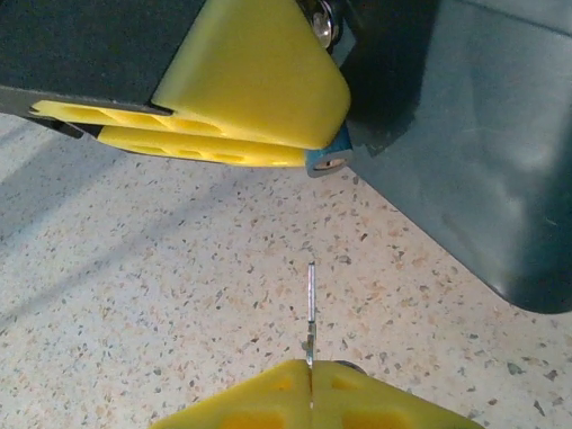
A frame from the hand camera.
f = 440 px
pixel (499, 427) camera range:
12cm
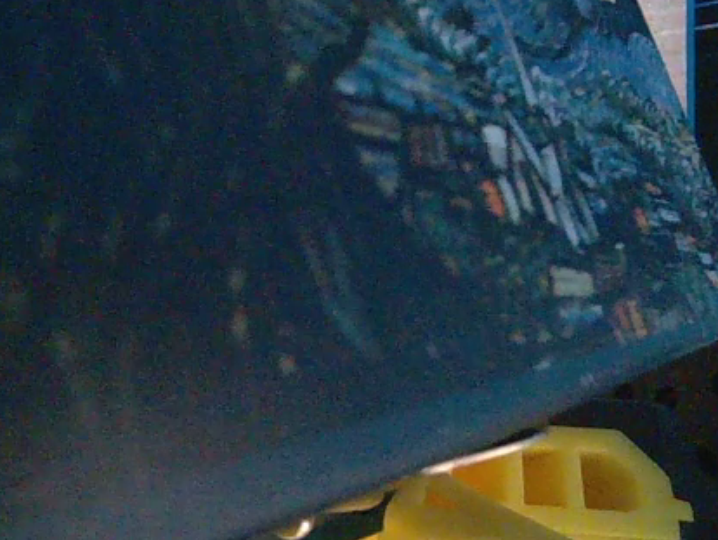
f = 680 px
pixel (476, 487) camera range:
13cm
